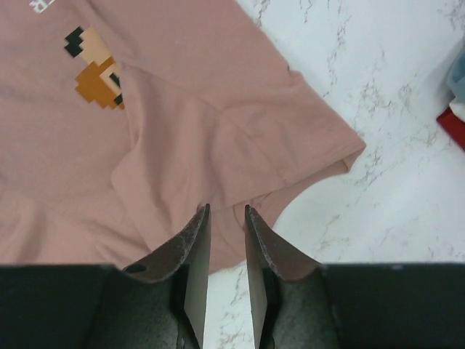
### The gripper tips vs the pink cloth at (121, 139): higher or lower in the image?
The gripper tips are lower in the image.

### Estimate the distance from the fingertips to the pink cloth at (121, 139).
201 millimeters, roughly.

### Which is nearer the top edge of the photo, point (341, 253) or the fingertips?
The fingertips are nearer the top of the photo than point (341, 253).

